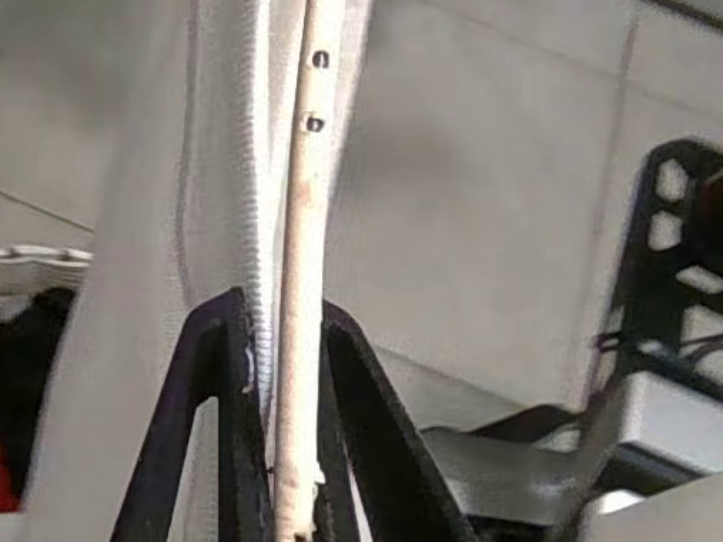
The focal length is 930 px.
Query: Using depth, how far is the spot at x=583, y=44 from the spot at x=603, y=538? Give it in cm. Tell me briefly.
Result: The Euclidean distance from the spot at x=583, y=44 to the spot at x=603, y=538 measures 117.7 cm.
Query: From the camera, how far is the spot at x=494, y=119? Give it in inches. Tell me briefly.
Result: The range from the camera to the spot at x=494, y=119 is 57.9 in.
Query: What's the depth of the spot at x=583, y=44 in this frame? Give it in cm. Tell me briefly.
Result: The estimated depth of the spot at x=583, y=44 from the camera is 162.2 cm.
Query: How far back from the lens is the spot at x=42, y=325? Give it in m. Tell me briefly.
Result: Seen from the camera, the spot at x=42, y=325 lies at a depth of 0.695 m.
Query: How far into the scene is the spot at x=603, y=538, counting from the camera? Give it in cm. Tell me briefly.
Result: The spot at x=603, y=538 is at a depth of 58.7 cm.
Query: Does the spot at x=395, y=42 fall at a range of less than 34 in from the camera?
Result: No.
